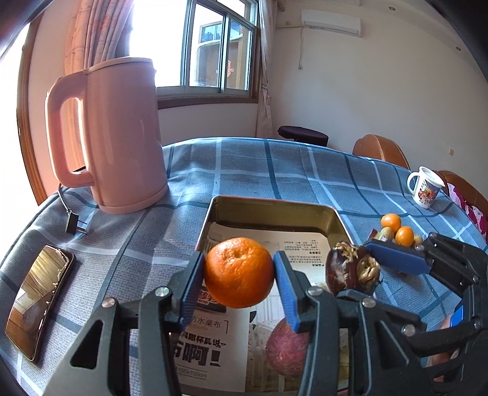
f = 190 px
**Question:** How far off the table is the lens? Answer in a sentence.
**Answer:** The camera is 15.2 cm above the table.

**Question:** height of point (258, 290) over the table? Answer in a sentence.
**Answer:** Point (258, 290) is 5.9 cm above the table.

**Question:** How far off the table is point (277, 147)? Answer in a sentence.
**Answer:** Point (277, 147) is 5.2 cm above the table.

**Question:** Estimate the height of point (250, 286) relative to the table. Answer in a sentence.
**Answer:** Relative to the table, the height of point (250, 286) is 6.2 cm.

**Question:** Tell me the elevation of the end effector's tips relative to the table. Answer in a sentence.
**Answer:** The tool tip's height over the table is 5.0 cm.

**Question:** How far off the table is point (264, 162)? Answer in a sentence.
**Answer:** Relative to the table, the height of point (264, 162) is 2.8 cm.

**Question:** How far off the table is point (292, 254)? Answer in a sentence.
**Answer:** Relative to the table, the height of point (292, 254) is 0.0 cm.

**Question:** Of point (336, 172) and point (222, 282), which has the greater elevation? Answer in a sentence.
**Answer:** The one that's higher is point (222, 282).

